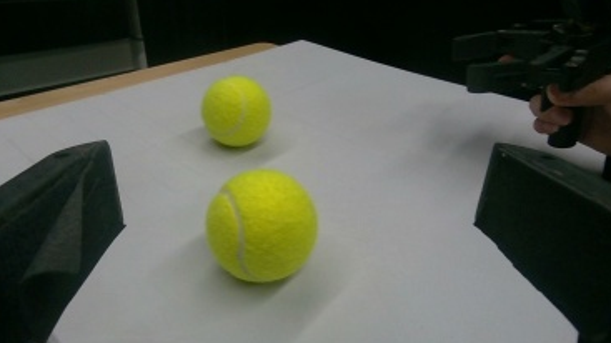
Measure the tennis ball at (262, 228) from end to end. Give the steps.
Physical span: about 6.4 cm
Edge pixels: (262, 169), (262, 282)
Span in pixels = 282 - 169 = 113 px
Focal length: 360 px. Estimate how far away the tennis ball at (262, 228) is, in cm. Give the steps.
Depth = focal length * physical span / span in pixels = 360 * 6.4 / 113 = 20.4 cm
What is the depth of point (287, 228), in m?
0.193
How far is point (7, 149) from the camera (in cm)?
32.9
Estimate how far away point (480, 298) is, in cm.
22.4
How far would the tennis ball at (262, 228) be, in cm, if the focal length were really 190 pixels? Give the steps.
Depth = focal length * physical span / span in pixels = 190 * 6.4 / 113 = 10.8 cm
